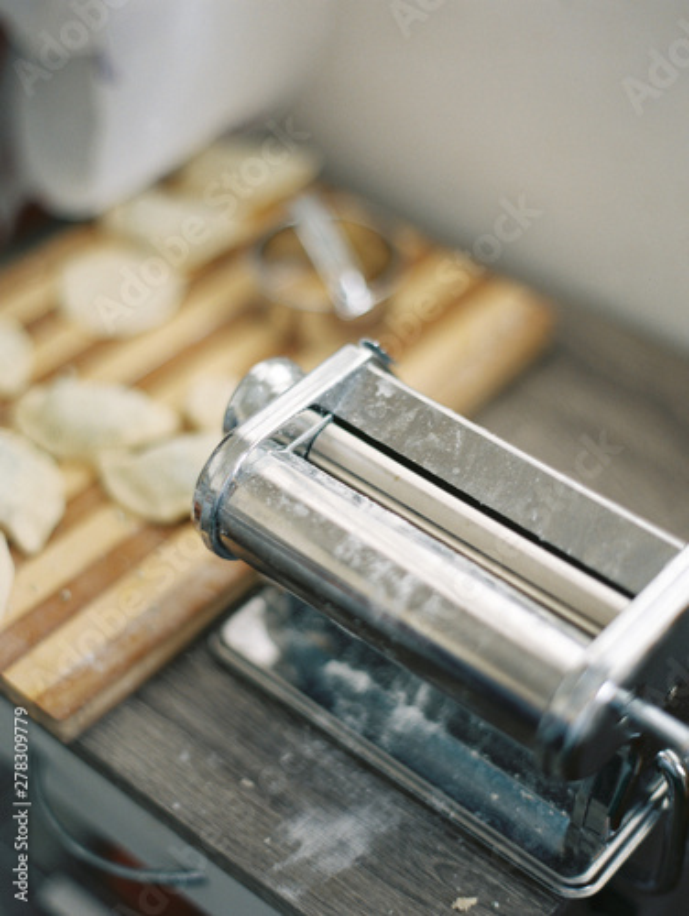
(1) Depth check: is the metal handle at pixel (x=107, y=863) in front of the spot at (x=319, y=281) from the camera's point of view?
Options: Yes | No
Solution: Yes
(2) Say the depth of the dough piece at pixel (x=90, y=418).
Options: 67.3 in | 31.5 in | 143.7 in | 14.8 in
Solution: 31.5 in
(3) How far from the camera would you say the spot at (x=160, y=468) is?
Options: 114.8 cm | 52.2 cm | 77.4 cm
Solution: 77.4 cm
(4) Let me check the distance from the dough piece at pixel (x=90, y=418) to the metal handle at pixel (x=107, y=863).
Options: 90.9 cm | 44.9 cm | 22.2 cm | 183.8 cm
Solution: 22.2 cm
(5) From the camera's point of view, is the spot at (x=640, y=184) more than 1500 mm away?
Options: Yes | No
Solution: No
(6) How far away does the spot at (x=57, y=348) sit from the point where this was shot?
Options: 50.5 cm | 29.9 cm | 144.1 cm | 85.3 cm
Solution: 85.3 cm
